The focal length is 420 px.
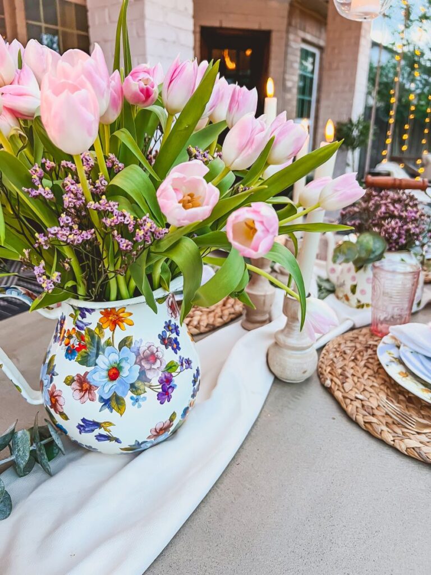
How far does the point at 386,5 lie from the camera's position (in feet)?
4.26

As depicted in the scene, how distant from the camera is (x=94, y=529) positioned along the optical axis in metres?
0.40

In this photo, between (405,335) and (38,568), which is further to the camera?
(405,335)

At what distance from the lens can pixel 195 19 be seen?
4.80 m

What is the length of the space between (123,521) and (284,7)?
5973mm

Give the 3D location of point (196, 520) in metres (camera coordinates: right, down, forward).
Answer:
(-0.02, 0.23, 0.42)

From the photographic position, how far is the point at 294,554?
0.39 metres

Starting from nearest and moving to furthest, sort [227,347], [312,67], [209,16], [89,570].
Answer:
[89,570]
[227,347]
[209,16]
[312,67]

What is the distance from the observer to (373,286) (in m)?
0.77

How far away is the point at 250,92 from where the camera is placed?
1.37ft

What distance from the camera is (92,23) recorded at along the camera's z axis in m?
2.31

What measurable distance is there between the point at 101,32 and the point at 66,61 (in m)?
2.36

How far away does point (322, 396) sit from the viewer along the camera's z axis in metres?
0.62

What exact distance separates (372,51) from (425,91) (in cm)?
102

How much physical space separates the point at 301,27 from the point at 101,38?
413cm

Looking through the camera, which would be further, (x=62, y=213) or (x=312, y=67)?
(x=312, y=67)

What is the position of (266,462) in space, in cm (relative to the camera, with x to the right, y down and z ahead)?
(6, 20, 50)

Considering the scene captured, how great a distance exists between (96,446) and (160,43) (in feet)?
7.29

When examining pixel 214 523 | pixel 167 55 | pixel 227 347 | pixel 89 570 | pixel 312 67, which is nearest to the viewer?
pixel 89 570

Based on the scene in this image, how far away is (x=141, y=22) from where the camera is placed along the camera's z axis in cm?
208

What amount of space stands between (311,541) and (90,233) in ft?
1.14

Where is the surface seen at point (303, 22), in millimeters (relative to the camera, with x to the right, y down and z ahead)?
(1158, -3468, 5562)

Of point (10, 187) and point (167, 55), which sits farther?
point (167, 55)
